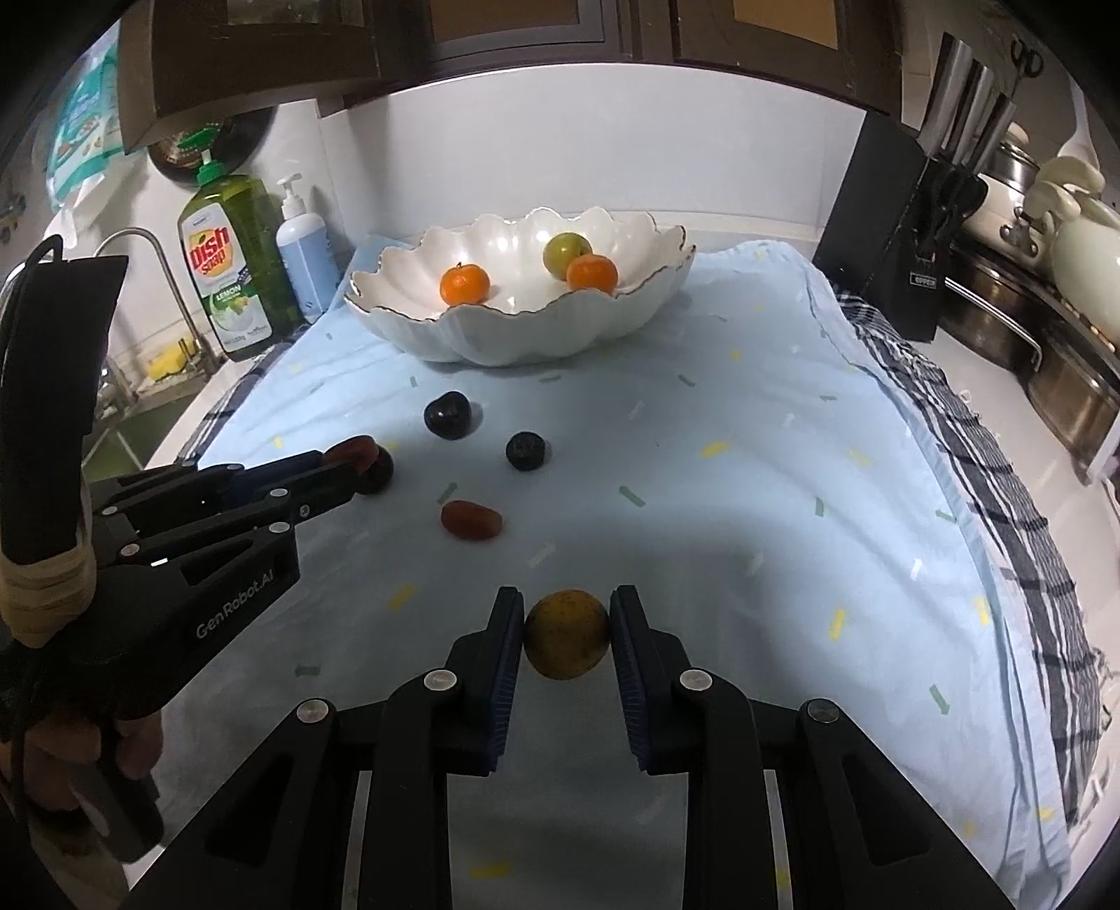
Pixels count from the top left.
The dark small fruit at (445, 415) has a width of three centimetres.
Between the dark small fruit at (445, 415) and the brownish-yellow round fruit at (565, 627), the lens is nearest to the brownish-yellow round fruit.
From where the picture was taken, the white scalloped bowl at (530, 320) is about twenty-three centimetres away.
